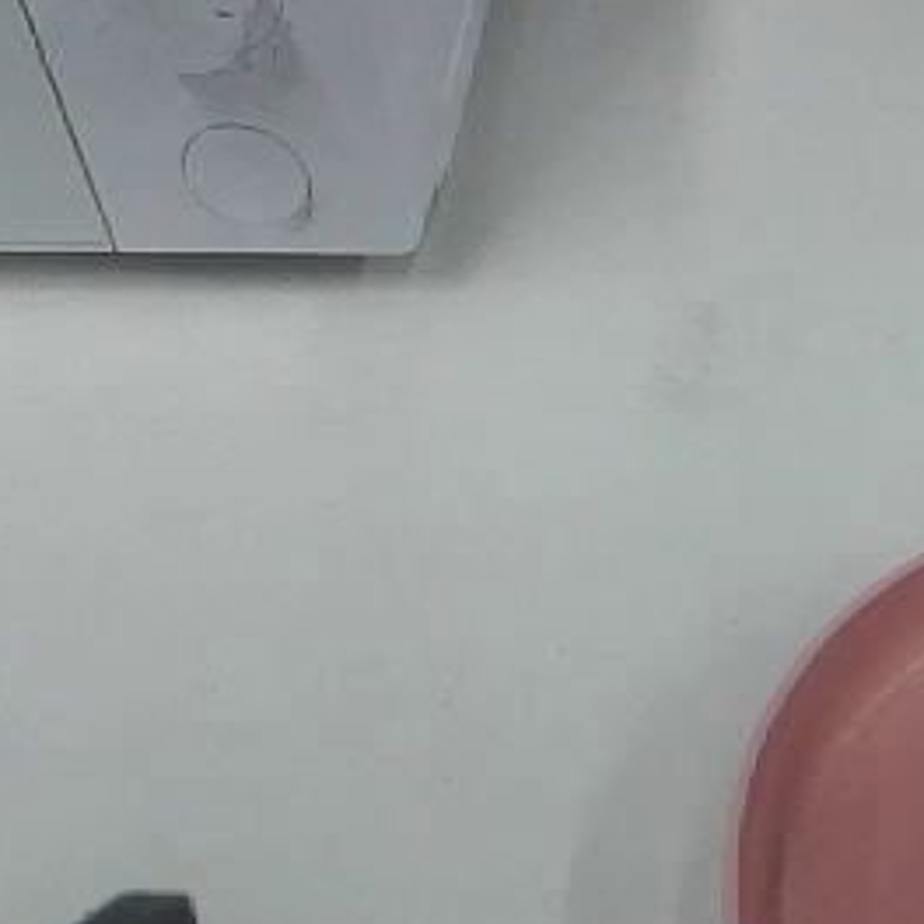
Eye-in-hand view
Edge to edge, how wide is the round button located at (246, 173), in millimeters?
35 millimeters.
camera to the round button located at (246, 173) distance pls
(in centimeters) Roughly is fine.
50 centimeters.
